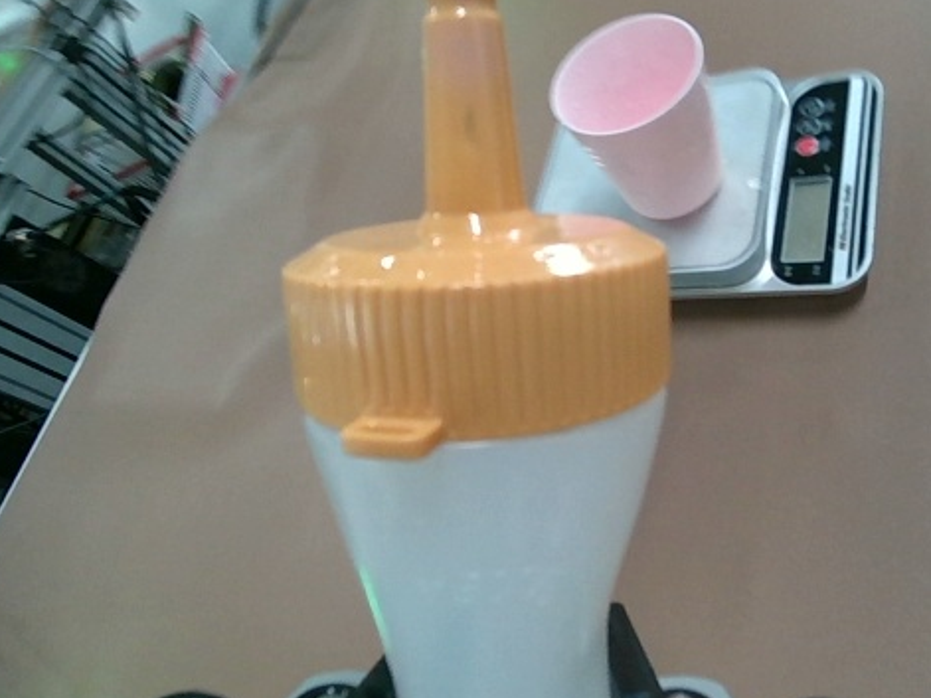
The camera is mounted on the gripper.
Viewed from the camera, which direction does the pink cup move if it trades places with the bottle at pixel (x=481, y=341): left or right?
Left
Is it true that the pink cup is anywhere but the left half of the image?
Yes
A robot reported the pink cup as the more distant object compared with the bottle at pixel (x=481, y=341). Was that report accurate?
Yes
Suppose a sound pulse were emitted from the camera. Which would it hit later, the bottle at pixel (x=481, y=341) or the pink cup?
The pink cup
Treating the image as a 2D array with row 0 at the bottom, is the pink cup in a lower-numbered row than the bottle at pixel (x=481, y=341)?
No
